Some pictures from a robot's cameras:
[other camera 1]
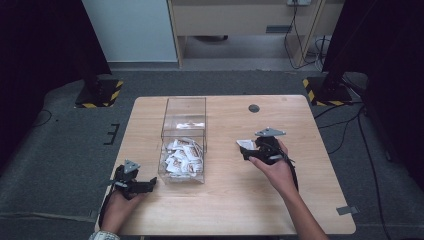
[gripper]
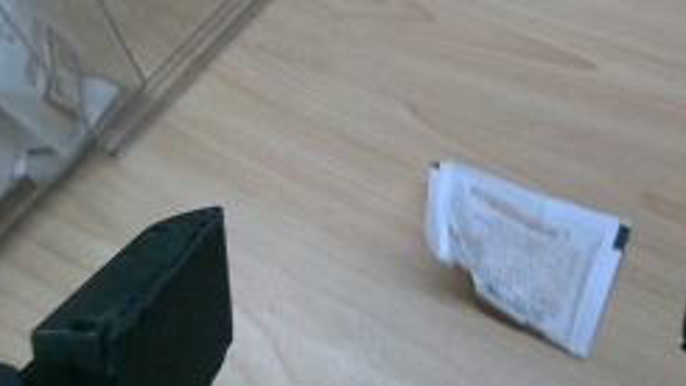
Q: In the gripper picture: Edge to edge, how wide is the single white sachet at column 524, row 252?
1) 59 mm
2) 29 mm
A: 1
